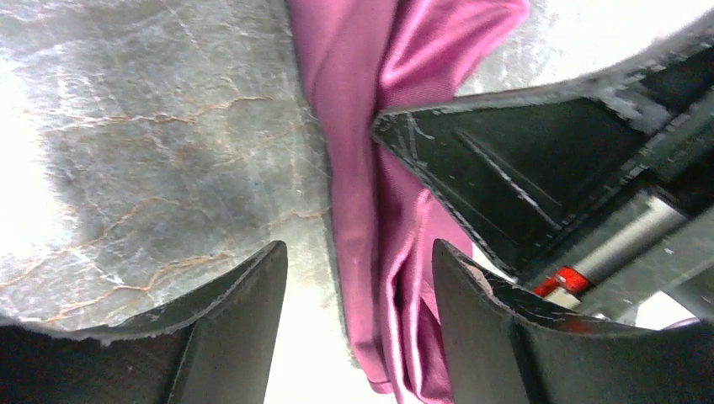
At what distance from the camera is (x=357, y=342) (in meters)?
0.193

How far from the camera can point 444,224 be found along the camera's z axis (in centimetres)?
18.3

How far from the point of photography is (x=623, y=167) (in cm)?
9.9

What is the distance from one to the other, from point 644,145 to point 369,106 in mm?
97

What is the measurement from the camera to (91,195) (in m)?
0.115

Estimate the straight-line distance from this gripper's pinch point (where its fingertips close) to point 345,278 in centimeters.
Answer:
3.4

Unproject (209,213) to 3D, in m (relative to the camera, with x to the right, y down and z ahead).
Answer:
(-0.059, 0.004, 0.139)

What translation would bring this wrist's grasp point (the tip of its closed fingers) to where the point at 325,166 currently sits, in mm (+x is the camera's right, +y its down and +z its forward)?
(-15, -35, 15)

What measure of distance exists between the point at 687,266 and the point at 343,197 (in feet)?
0.391

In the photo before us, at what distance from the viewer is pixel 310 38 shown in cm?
13.9

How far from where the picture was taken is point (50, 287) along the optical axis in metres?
0.114

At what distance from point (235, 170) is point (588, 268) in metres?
0.124

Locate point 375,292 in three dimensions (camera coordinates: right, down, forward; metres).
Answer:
(0.007, 0.045, 0.183)

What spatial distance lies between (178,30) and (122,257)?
79 millimetres

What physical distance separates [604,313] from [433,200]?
8.6 cm

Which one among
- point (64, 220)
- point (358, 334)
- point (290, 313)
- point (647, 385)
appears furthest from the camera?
point (358, 334)

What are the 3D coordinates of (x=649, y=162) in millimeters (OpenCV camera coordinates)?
(75, -11, 95)

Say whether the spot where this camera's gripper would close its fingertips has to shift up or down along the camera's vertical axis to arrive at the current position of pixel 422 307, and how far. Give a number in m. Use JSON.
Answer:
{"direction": "down", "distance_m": 0.035}

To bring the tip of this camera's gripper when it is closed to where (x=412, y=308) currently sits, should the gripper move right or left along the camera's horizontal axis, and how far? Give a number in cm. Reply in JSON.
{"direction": "right", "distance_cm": 2.7}

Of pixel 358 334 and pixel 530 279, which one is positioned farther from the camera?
pixel 358 334

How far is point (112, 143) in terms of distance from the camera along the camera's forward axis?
0.378 ft

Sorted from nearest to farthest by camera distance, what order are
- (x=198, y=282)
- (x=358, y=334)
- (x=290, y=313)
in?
1. (x=198, y=282)
2. (x=290, y=313)
3. (x=358, y=334)

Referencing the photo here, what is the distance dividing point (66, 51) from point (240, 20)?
5.3 centimetres

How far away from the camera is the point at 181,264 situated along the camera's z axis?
13.7cm

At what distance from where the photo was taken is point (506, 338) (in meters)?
0.072

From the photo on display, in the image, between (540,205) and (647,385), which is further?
(540,205)

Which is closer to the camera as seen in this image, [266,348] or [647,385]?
[647,385]
